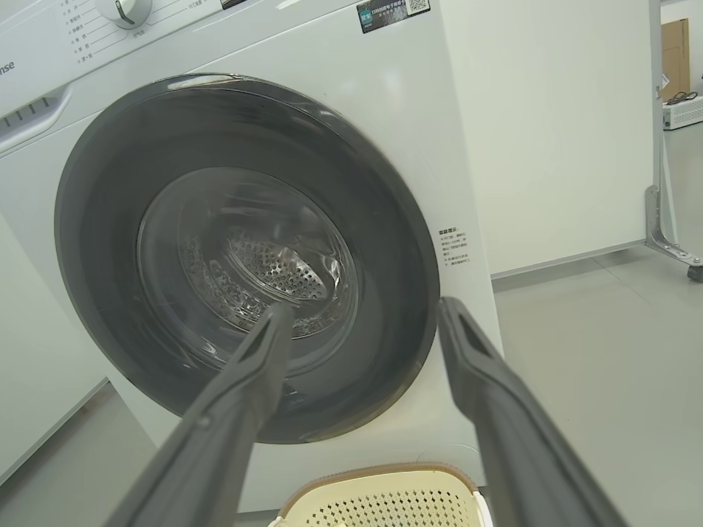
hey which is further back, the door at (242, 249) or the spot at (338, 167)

door at (242, 249)

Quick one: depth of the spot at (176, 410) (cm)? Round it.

53

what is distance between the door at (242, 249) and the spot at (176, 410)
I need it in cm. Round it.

26

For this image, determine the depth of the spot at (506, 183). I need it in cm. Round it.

102

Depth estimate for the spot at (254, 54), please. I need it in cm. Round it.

37

